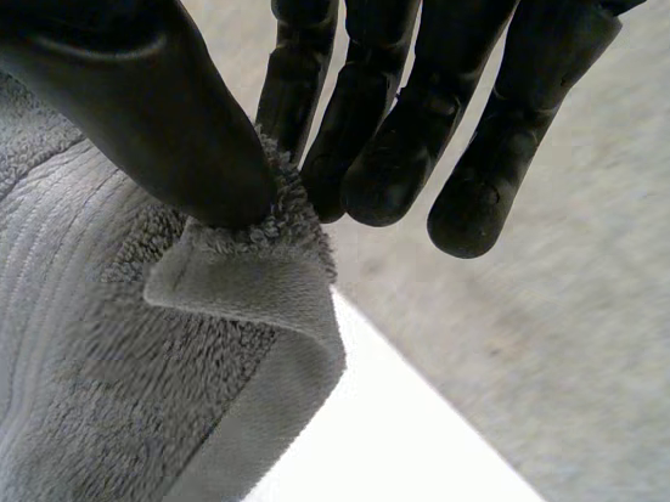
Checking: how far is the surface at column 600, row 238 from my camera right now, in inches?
23 in
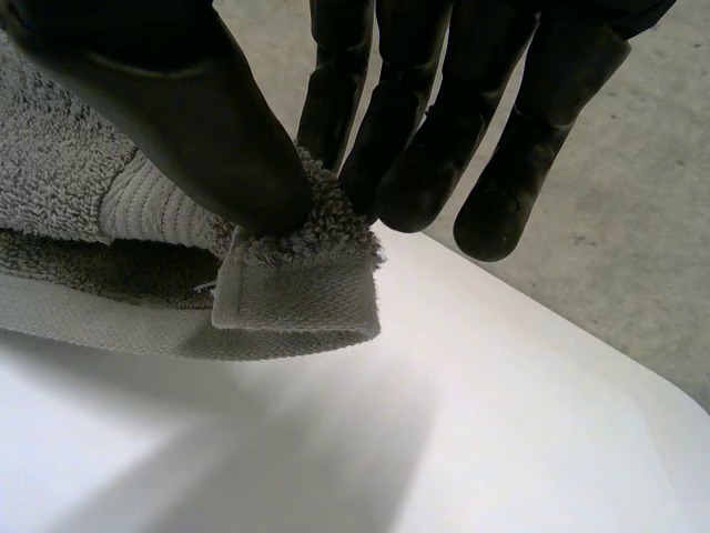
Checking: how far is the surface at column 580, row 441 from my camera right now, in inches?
13 in
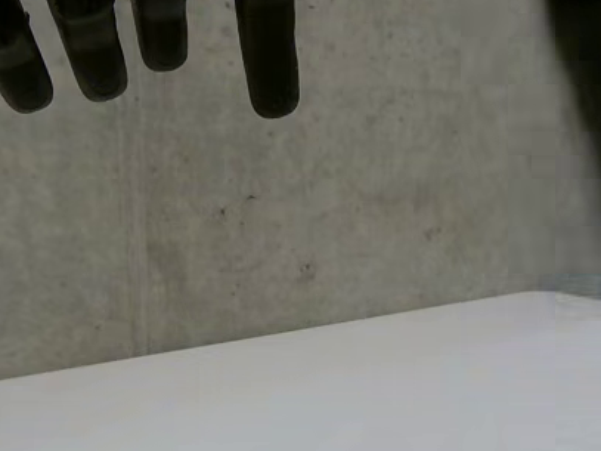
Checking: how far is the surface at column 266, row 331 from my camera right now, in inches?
28 in
